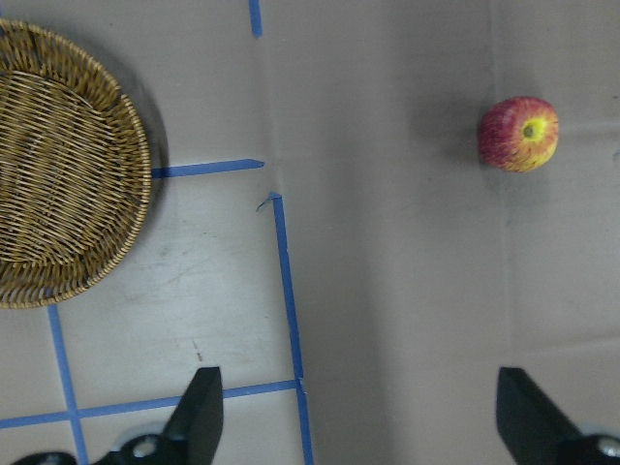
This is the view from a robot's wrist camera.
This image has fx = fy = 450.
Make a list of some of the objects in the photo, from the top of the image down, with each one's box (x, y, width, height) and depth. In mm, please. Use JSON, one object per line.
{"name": "brown wicker basket", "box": [0, 19, 151, 289], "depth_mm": 425}
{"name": "red apple", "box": [478, 97, 80, 75], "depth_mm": 414}

